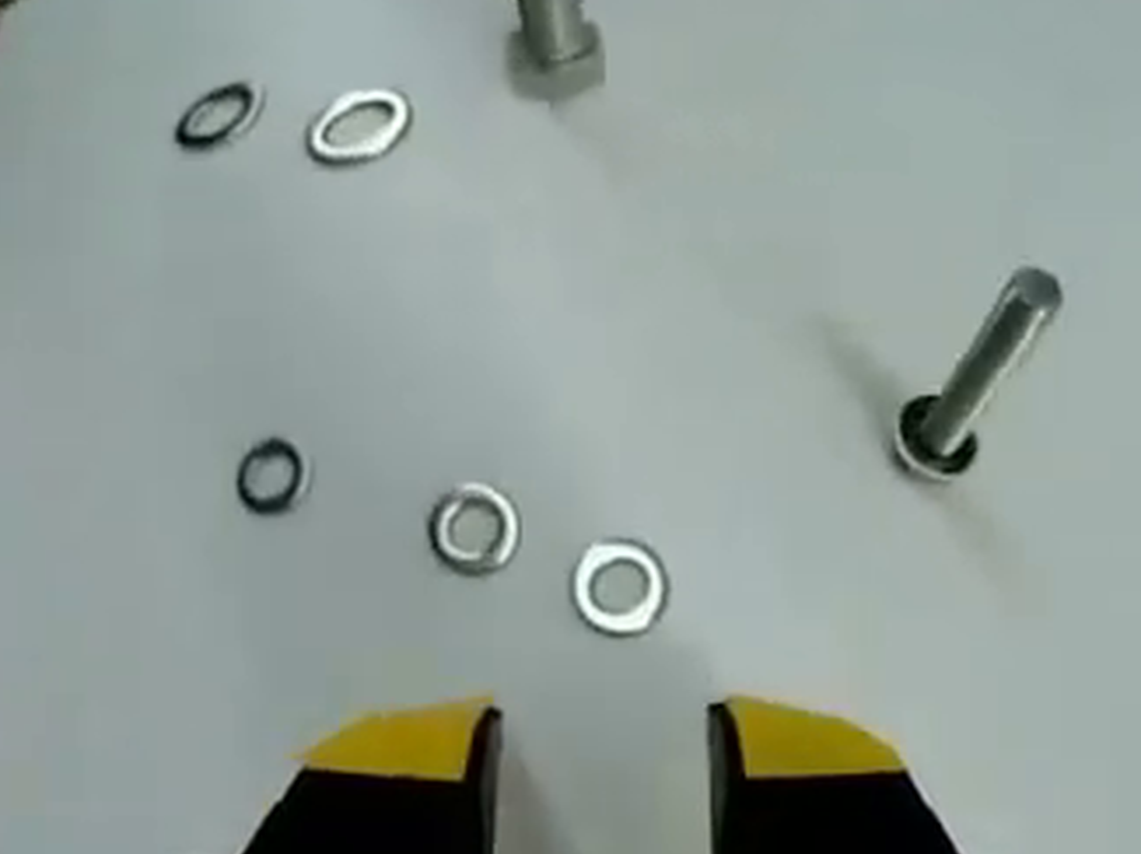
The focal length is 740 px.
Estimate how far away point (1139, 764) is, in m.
0.110
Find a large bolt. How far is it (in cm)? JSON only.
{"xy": [936, 439], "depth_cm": 14.1}
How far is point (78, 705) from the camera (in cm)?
13.7
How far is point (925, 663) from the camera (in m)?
0.129
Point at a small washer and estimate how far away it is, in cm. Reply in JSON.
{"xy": [607, 558], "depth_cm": 14.7}
